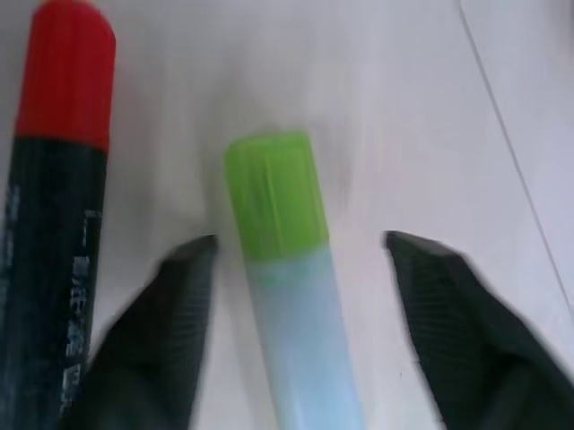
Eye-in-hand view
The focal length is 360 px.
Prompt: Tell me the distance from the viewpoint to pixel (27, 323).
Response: approx. 7 cm

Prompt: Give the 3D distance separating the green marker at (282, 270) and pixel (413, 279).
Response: approx. 4 cm

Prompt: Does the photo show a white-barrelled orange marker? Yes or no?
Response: no

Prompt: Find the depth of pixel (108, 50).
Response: approx. 9 cm

